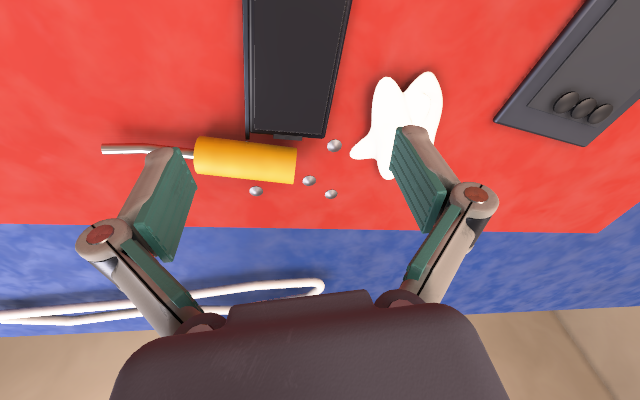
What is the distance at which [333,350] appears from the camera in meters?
0.051

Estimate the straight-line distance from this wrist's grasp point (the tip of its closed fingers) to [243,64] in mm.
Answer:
141

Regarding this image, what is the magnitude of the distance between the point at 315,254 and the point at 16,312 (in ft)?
1.638

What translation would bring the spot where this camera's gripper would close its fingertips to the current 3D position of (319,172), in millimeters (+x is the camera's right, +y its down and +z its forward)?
(12, -11, 186)

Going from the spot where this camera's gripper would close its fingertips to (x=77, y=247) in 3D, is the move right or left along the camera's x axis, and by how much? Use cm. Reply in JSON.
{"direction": "left", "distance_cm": 6.0}

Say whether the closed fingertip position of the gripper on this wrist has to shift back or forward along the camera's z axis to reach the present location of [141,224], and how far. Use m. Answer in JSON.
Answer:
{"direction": "back", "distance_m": 0.042}

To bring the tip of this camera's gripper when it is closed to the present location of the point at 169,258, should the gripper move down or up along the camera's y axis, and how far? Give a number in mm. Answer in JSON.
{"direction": "down", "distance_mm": 43}

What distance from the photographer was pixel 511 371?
6.307ft

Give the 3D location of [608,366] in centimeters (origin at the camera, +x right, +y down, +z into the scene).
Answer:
(199.3, 115.0, 194.2)

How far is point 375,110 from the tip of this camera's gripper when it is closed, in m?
0.153

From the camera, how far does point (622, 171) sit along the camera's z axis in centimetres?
37.8

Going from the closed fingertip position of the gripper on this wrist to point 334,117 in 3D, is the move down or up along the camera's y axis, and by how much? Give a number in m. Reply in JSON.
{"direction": "up", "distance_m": 0.060}

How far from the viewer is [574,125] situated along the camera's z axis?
0.996ft

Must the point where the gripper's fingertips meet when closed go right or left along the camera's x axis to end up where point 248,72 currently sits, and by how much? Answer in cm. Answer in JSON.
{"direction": "left", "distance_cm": 4.4}

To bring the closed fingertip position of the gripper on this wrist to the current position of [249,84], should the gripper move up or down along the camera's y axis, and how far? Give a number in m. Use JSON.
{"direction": "up", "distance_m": 0.076}

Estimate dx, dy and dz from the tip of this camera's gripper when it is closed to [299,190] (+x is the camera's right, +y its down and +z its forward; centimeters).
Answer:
(-1.1, 0.9, 20.2)

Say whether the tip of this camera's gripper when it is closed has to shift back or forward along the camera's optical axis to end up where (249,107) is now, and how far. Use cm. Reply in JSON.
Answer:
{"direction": "forward", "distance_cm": 11.5}

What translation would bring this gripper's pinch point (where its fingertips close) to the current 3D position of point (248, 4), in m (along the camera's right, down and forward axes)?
(-0.037, -0.116, 0.062)

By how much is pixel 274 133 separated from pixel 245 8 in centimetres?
10.2
